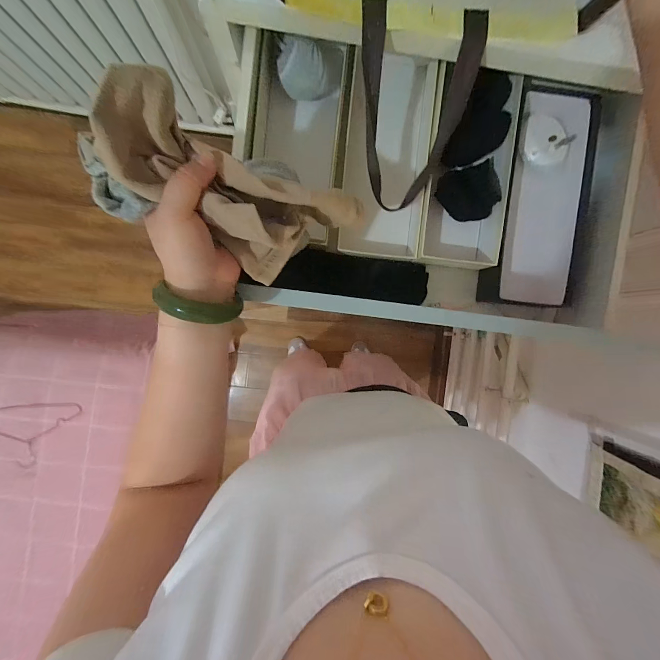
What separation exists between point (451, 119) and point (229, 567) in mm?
444

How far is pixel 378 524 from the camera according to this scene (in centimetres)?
18.2

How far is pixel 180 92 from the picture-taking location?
36.78 inches

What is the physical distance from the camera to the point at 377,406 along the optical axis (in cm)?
35.7

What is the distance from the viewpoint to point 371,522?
18.4cm

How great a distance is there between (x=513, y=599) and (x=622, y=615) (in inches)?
1.49

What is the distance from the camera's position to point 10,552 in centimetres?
90.9

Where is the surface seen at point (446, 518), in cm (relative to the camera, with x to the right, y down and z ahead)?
(6.5, 10.6, 17.5)

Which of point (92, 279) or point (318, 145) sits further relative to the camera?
point (92, 279)

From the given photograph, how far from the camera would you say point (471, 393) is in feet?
3.33

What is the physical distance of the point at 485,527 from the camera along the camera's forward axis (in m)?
0.16

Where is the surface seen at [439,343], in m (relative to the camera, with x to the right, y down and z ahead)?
(0.456, 0.056, 1.297)

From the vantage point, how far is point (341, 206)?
0.28 meters

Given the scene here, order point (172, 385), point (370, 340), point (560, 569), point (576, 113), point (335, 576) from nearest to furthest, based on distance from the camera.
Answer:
point (560, 569) < point (335, 576) < point (172, 385) < point (576, 113) < point (370, 340)

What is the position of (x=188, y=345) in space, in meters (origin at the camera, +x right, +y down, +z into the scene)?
(-0.125, 0.014, 0.275)

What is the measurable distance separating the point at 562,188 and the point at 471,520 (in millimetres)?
437

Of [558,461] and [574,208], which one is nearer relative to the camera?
[574,208]

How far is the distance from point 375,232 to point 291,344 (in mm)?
936

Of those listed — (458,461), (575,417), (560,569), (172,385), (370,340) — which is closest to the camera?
(560,569)

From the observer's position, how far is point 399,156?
0.43m

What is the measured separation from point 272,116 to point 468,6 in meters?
0.24

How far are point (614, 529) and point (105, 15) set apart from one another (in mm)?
1195

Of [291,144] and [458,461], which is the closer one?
[458,461]
